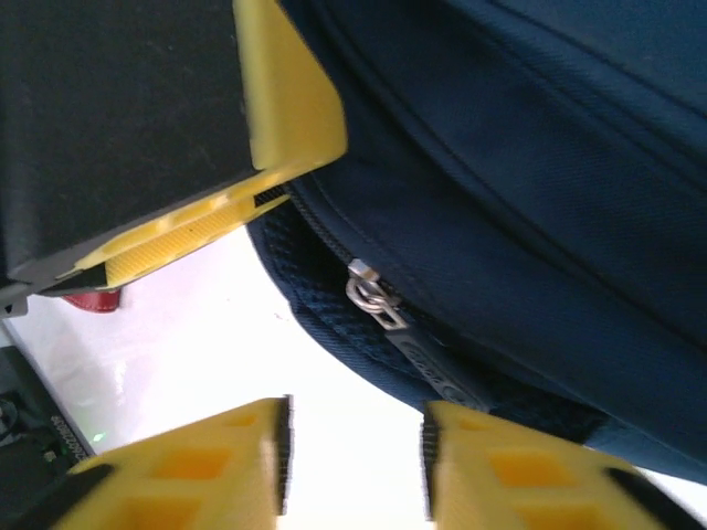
How far from the camera would you say point x=335, y=191 is? [m] 0.105 m.
Which one is less deep in the scene, point x=487, y=464 or point x=355, y=317? Point x=487, y=464.
What depth would a depth sensor at the camera report for point x=310, y=98? [m] 0.081 m.
How far is point x=251, y=257 located from point x=487, y=464? [m] 0.161 m.
